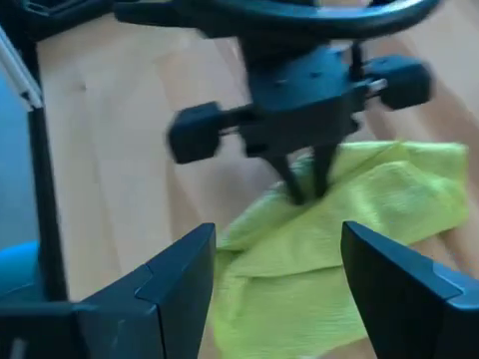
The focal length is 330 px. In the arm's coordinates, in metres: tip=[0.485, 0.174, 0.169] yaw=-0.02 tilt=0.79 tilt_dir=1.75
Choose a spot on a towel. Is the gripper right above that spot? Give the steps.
Towel: pixel (283, 315)
Going straight down, the gripper lands at: (299, 284)
Offset right in the image: about -0.014 m
Offset up in the image: about -0.023 m
Image right, in the arm's axes = (cos(yaw), sin(yaw)) = (cos(-0.02), sin(-0.02)) = (1.000, -0.020)
Image up, in the arm's axes = (-sin(yaw), cos(yaw)) = (0.020, 1.000)
Move = offset right * image right + offset up * image up = -0.014 * (1.000, -0.020) + (-0.023) * (0.020, 1.000) = (-0.014, -0.023) m
New position = tip + move = (0.485, 0.174) + (-0.014, -0.023) = (0.471, 0.151) m
Distance to move = sqrt((-0.014)^2 + (-0.023)^2) = 0.027 m
Lined up (within 0.02 m)? 0.027 >= 0.02, so no
